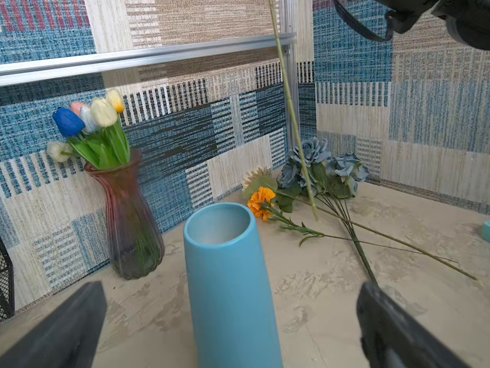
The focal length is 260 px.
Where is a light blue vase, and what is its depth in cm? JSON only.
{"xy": [238, 350], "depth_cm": 24.3}
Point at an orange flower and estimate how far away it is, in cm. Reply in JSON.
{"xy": [264, 195], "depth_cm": 62.5}
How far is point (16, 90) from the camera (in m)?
0.45
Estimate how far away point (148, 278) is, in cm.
50.3
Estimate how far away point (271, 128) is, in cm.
87.2
